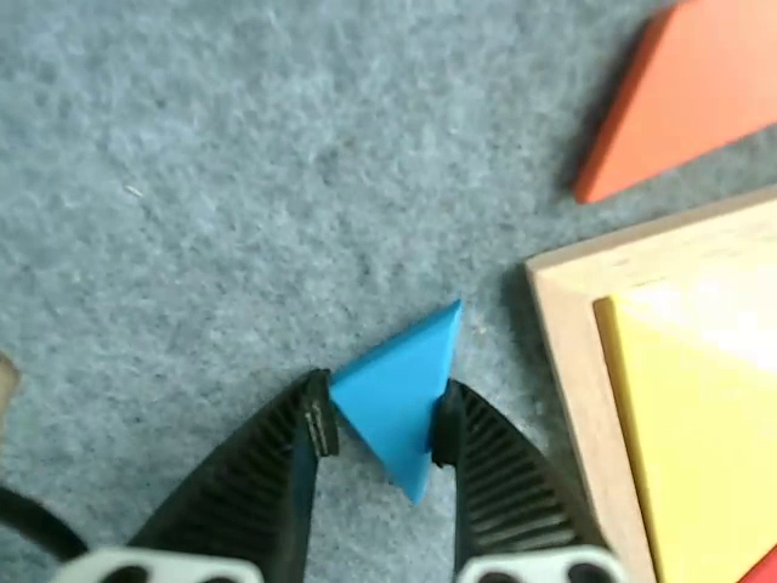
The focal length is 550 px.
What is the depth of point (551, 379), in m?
0.119
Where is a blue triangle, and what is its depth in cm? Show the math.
Location: (386, 394)
Edges: (333, 380), (436, 401)
Apparent size = sqrt((436 - 333)**2 + (401 - 380)**2) = 105 px
True size ~ 2.1 cm
Depth = focal length * true size / apparent size = 550 * 2.1 / 105 = 11.0 cm
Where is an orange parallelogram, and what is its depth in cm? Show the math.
Location: (699, 85)
Edges: (646, 31), (700, 154)
Apparent size = sqrt((700 - 646)**2 + (154 - 31)**2) = 134 px
True size ~ 2.2 cm
Depth = focal length * true size / apparent size = 550 * 2.2 / 134 = 9.0 cm
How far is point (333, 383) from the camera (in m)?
0.113
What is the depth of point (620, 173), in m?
0.094
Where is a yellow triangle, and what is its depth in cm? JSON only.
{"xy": [688, 345], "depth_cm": 10.9}
